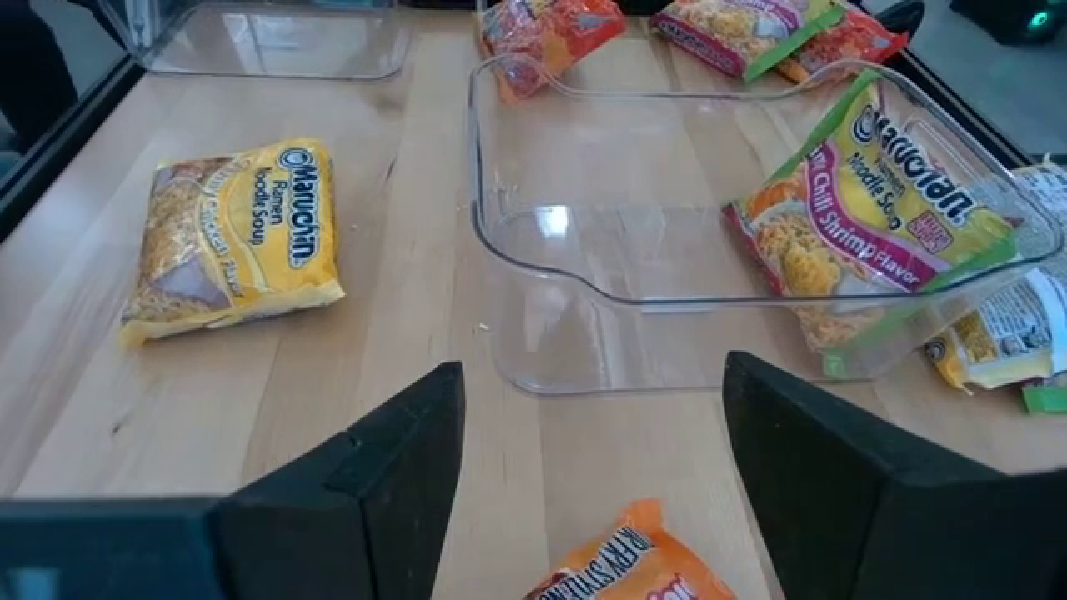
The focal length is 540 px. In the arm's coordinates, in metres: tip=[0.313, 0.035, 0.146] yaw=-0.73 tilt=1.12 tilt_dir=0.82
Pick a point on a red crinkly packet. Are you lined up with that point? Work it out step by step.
Red crinkly packet: at (611, 567)
Spot straight below the gripper: (548, 583)
Gap right in the image ≈ 0.023 m
Gap up in the image ≈ 0.004 m
Image right, in the arm's axes = (cos(yaw), sin(yaw)) = (cos(-0.73), sin(-0.73)) = (0.745, -0.667)
Image up, in the arm's axes = (-sin(yaw), cos(yaw)) = (0.667, 0.745)
Move = gap right * image right + gap up * image up = 0.023 * (0.745, -0.667) + 0.004 * (0.667, 0.745) = (0.020, -0.012) m
Target = tip + move = (0.313, 0.035) + (0.020, -0.012) = (0.333, 0.023) m
Distance to move = sqrt(0.020^2 + (-0.012)^2) = 0.023 m
Lined up (within 0.02 m)? 0.023 >= 0.02, so no
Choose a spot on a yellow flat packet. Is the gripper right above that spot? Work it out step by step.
Yellow flat packet: at (234, 242)
Spot straight below the gripper: (548, 583)
Gap right in the image ≈ -0.167 m
Gap up in the image ≈ 0.159 m
Image right, in the arm's axes = (cos(yaw), sin(yaw)) = (cos(-0.73), sin(-0.73)) = (0.745, -0.667)
Image up, in the arm's axes = (-sin(yaw), cos(yaw)) = (0.667, 0.745)
Move = gap right * image right + gap up * image up = -0.167 * (0.745, -0.667) + 0.159 * (0.667, 0.745) = (-0.018, 0.230) m
Target = tip + move = (0.313, 0.035) + (-0.018, 0.230) = (0.295, 0.265) m
Distance to move = sqrt((-0.018)^2 + 0.230^2) = 0.231 m
Lined up (within 0.02 m)? 0.231 >= 0.02, so no
